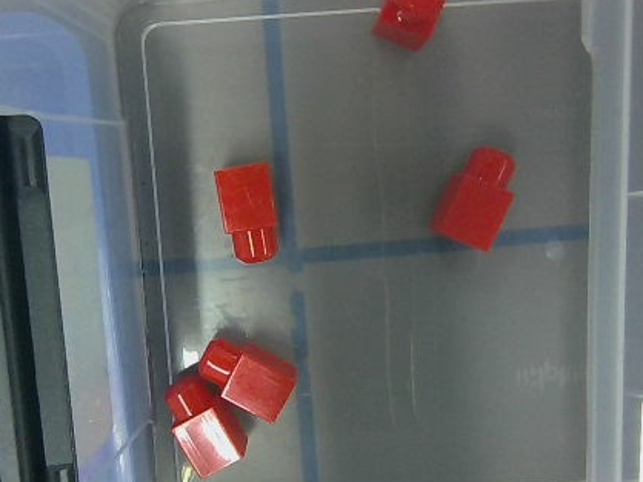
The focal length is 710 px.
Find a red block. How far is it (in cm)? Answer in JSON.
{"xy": [253, 376], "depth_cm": 42.0}
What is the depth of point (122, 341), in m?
0.423
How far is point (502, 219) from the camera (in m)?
0.400
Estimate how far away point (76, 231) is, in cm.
33.0
